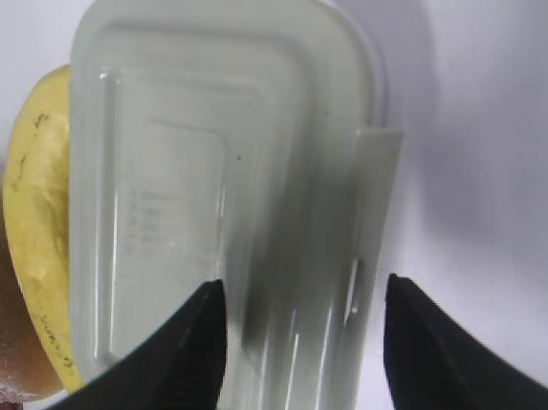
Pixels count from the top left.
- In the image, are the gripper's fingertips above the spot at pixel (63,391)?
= yes
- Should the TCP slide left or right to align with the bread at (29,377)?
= left
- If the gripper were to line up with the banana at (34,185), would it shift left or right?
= left
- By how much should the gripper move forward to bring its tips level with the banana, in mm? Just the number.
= 93
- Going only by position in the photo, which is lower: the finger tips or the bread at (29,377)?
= the bread at (29,377)
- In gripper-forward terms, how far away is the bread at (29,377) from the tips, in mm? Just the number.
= 75
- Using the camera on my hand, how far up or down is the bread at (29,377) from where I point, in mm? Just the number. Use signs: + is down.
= 91
